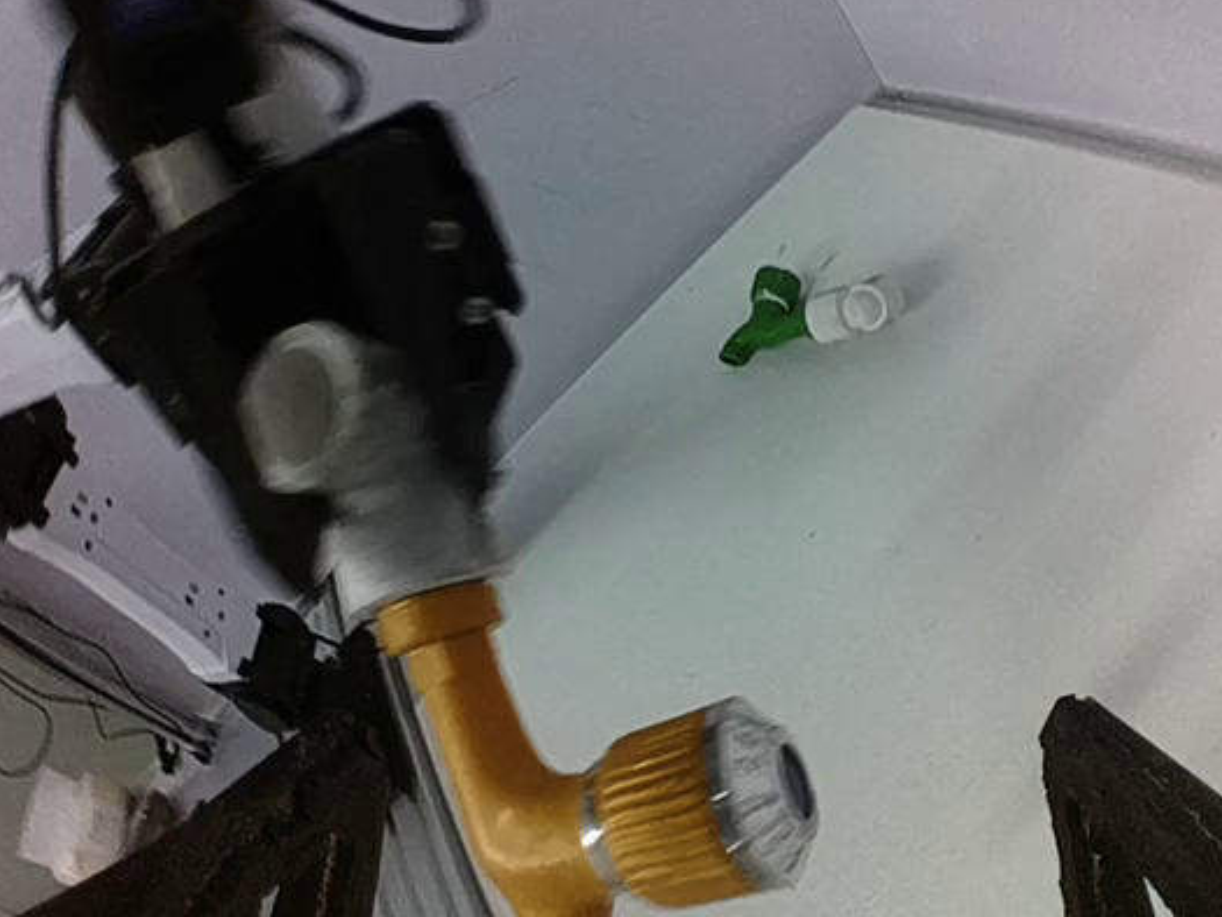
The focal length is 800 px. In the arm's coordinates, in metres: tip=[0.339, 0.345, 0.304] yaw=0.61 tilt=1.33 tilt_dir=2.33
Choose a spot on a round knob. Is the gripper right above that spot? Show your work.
Round knob: at (701, 806)
Where the gripper would land: (1093, 903)
Error right in the picture ≈ -0.023 m
Error up in the picture ≈ 0.005 m
Picture right, in the arm's axes = (cos(yaw), sin(yaw)) = (cos(0.61), sin(0.61)) = (0.820, 0.573)
Picture up, in the arm's axes = (-sin(yaw), cos(yaw)) = (-0.573, 0.820)
Move = error right × picture right + error up × picture up = -0.023 × (0.820, 0.573) + 0.005 × (-0.573, 0.820) = (-0.022, -0.009) m
Goal = tip + move = (0.339, 0.345) + (-0.022, -0.009) = (0.317, 0.336) m
Length of the move = √((-0.022)² + (-0.009)²) = 0.024 m
Lined up (within 0.02 m)? 0.024 ≥ 0.02, so no
